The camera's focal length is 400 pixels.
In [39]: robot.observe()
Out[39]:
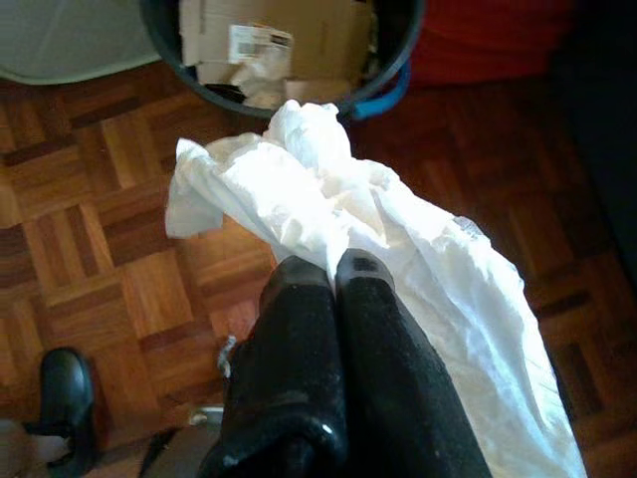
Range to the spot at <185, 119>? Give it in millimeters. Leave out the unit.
692
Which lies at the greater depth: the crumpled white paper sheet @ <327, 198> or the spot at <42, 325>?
spot at <42, 325>
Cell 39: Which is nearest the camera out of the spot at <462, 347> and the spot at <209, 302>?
spot at <462, 347>
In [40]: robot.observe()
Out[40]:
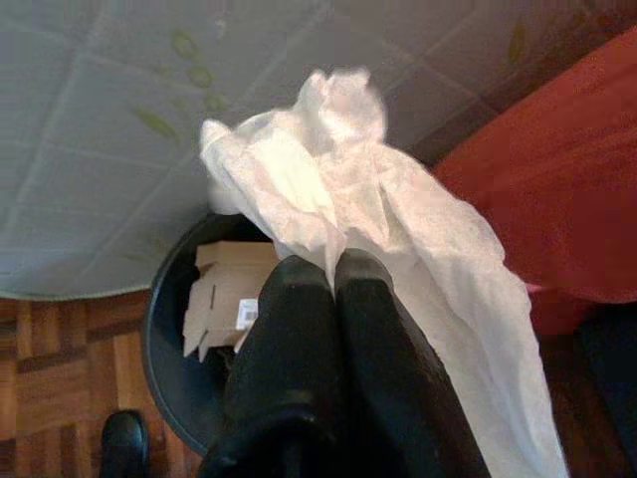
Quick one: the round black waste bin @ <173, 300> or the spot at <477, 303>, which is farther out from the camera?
round black waste bin @ <173, 300>
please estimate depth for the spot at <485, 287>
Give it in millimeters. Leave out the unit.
96
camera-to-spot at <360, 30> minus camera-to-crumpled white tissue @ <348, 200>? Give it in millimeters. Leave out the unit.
169
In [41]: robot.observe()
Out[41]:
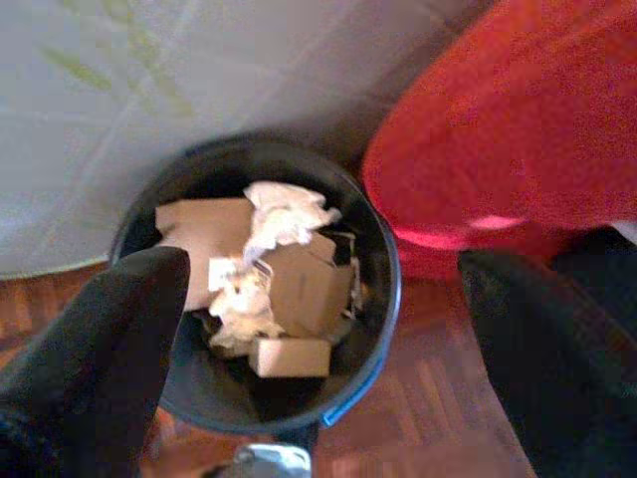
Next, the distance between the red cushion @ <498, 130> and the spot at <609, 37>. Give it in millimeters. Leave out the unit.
73
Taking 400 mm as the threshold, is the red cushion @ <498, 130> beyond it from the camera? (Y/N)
N
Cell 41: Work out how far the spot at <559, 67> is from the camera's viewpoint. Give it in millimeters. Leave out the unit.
170
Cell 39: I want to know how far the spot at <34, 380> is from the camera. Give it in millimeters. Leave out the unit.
663
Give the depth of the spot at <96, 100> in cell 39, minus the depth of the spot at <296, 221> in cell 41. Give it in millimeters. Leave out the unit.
220
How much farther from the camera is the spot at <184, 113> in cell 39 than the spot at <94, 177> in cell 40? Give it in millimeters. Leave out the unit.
307
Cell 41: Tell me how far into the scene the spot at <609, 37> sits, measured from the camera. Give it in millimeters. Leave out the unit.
147
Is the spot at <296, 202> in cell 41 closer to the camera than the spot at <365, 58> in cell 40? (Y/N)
N
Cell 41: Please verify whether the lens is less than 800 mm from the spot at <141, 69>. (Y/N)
Y
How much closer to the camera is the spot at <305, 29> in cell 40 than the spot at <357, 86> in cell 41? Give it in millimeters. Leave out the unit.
193
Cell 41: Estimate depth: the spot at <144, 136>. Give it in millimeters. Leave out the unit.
415
